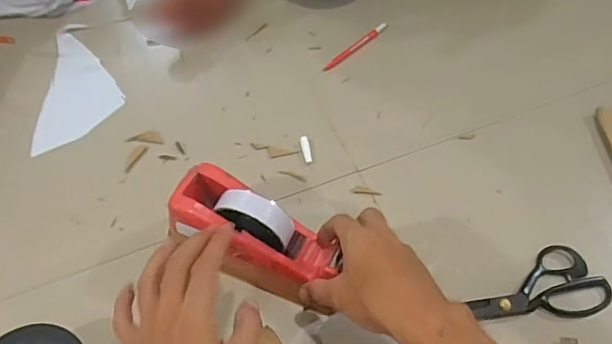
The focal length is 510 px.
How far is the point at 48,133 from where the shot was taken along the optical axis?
66.4cm

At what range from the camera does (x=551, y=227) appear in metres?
0.606

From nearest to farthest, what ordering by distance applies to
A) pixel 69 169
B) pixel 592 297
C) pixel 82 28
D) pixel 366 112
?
1. pixel 592 297
2. pixel 69 169
3. pixel 366 112
4. pixel 82 28

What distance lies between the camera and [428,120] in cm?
70.5

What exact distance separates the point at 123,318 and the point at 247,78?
1.367 feet

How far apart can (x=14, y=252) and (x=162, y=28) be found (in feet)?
1.296

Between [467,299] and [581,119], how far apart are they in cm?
32.4

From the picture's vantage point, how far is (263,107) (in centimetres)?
70.2

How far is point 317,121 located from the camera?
68.9 cm

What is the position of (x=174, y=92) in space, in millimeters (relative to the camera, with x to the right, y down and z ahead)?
(-185, -111, 718)

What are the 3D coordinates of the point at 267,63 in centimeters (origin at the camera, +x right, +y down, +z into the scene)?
(-5.6, -16.0, 75.1)

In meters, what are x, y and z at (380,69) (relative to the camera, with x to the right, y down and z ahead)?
(0.110, -0.152, 0.756)

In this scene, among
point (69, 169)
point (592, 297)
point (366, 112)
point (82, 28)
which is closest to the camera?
point (592, 297)

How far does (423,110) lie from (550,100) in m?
0.181

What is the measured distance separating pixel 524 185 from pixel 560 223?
62mm

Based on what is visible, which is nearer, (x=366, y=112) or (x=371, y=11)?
(x=366, y=112)

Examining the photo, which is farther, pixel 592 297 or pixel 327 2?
pixel 327 2

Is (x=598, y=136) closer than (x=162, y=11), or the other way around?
(x=598, y=136)

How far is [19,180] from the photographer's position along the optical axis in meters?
0.629

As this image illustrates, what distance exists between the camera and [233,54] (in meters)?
0.762

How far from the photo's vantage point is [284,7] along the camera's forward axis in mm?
821

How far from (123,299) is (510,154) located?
0.502 meters

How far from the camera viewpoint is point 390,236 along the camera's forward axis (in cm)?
44.7
